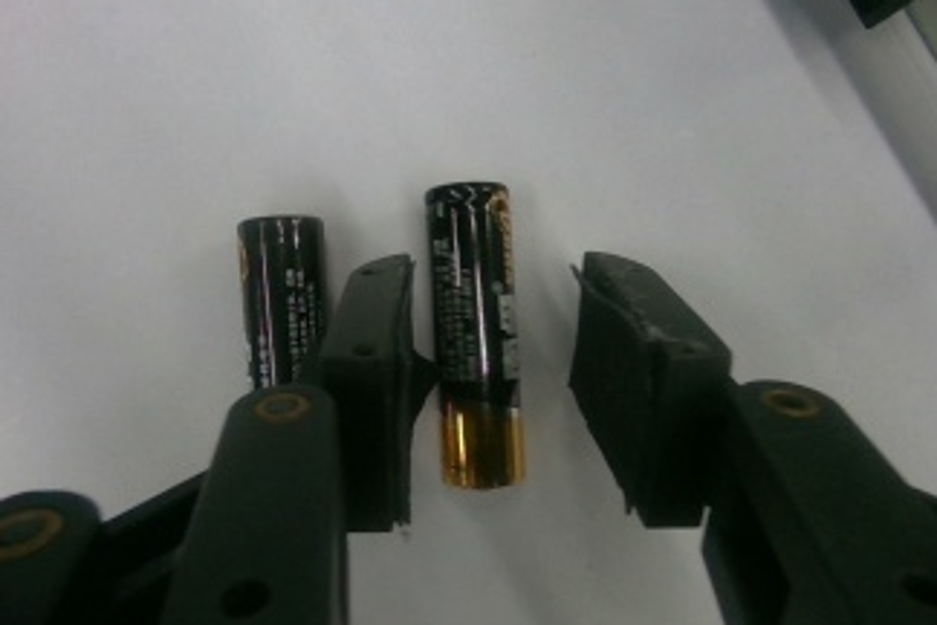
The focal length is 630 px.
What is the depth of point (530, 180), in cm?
11.1
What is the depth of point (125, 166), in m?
0.112
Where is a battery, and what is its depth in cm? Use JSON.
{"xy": [467, 206], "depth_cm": 9.9}
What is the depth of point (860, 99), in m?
0.110
